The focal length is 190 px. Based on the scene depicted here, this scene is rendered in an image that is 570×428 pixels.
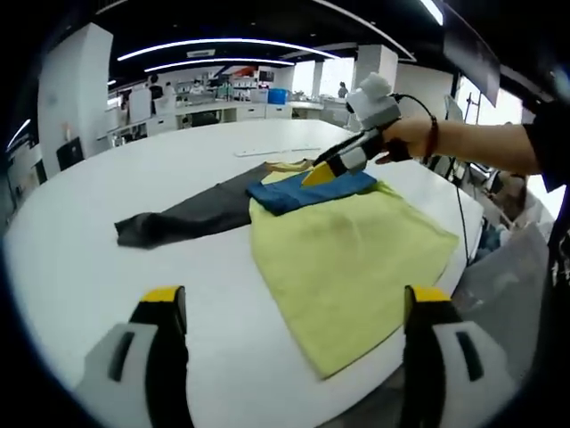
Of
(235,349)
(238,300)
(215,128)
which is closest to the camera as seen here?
(235,349)

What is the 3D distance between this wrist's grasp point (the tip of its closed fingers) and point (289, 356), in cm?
8.5

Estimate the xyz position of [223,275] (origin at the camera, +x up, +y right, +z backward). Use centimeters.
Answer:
(-7.9, -8.4, -20.7)

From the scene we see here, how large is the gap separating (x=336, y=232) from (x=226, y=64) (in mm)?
7086

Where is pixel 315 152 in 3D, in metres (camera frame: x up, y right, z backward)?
(0.192, 0.076, -0.609)

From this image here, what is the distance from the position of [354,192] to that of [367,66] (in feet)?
14.893

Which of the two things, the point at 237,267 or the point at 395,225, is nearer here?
the point at 237,267

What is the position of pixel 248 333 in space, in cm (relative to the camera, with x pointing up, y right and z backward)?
(-12.0, -4.3, -15.3)

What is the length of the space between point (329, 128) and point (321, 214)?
0.843 meters

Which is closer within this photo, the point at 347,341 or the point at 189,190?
the point at 347,341

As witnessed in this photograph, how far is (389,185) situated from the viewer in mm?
455

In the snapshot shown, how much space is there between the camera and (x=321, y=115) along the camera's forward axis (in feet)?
8.855

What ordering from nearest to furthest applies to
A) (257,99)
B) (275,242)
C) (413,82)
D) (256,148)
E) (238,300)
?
1. (238,300)
2. (275,242)
3. (256,148)
4. (257,99)
5. (413,82)

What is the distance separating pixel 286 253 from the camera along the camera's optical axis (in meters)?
0.246

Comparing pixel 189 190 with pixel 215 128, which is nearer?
pixel 189 190

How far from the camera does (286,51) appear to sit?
4.655 metres

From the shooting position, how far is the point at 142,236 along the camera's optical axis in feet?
0.700

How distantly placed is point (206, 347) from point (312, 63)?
7237mm

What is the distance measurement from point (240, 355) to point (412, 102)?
532.8 cm

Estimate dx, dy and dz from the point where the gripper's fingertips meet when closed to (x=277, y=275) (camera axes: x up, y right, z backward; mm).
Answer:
(-28, -16, -90)

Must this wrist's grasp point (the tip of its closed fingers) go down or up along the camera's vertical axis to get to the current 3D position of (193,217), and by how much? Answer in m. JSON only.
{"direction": "up", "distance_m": 0.039}

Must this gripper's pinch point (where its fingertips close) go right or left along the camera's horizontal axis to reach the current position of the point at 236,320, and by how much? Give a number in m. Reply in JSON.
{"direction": "left", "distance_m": 0.055}

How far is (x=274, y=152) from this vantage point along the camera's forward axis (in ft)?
1.885

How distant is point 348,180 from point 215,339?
0.406 m

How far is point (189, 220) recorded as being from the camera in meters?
0.259

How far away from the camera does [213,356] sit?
0.410 feet

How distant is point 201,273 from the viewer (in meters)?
0.205
